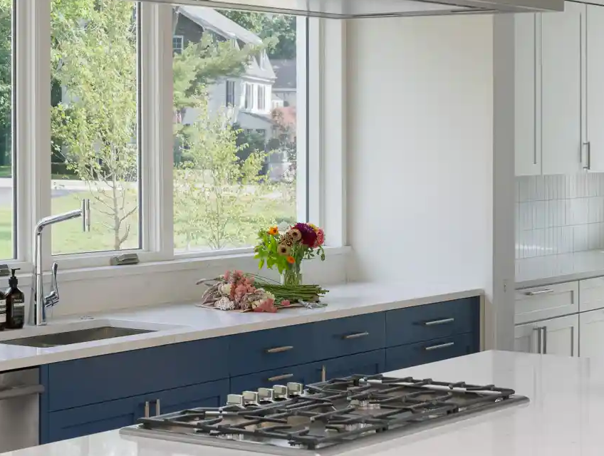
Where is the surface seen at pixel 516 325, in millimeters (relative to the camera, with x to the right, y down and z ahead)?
(953, 431, 6766)

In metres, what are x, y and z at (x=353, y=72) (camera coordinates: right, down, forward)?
(0.24, -0.71, 7.02)

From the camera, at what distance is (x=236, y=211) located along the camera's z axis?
6553 mm

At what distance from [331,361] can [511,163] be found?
1448 millimetres

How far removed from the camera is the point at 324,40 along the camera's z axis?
6.97 m

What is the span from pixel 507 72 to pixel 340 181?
35.8 inches

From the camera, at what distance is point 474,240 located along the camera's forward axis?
6599mm

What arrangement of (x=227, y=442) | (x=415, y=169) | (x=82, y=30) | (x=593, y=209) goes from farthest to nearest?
(x=593, y=209) > (x=415, y=169) > (x=82, y=30) > (x=227, y=442)

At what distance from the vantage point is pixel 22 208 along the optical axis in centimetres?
553

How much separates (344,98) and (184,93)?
969 mm

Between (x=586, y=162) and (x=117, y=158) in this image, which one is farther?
(x=586, y=162)

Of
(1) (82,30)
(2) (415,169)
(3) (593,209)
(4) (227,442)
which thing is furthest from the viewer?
(3) (593,209)

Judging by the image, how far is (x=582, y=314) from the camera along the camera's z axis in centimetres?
734

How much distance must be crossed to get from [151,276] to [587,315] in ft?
8.05

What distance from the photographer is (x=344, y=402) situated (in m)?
3.59

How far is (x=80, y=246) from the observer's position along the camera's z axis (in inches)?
228

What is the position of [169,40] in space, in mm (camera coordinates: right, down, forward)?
(-526, -743, 6142)

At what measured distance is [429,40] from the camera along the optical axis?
6725mm

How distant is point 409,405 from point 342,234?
3394 mm

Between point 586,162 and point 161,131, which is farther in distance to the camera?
point 586,162

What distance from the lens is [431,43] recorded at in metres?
6.72

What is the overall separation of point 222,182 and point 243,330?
4.26 ft

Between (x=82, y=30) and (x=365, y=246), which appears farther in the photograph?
(x=365, y=246)
